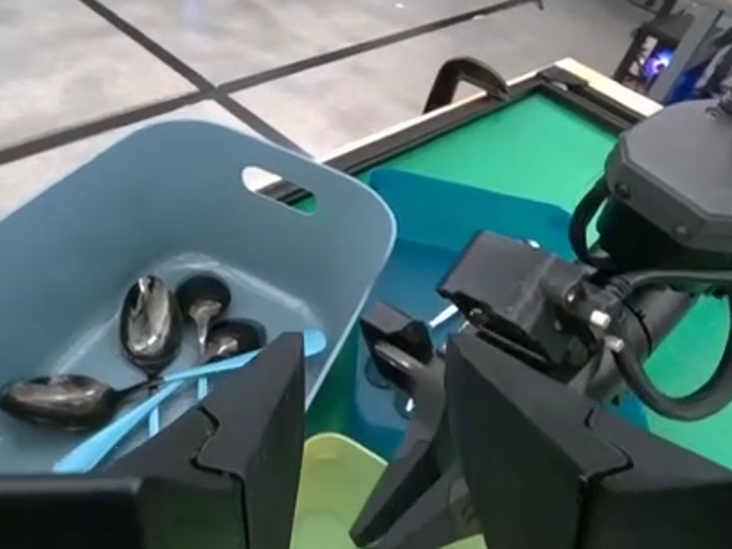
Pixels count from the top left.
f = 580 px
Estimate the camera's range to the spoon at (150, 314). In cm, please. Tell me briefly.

Depth: 38.9 cm.

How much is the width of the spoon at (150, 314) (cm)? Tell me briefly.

I'd say 3.9 cm.

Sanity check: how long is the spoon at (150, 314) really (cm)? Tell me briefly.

Around 6.8 cm long.

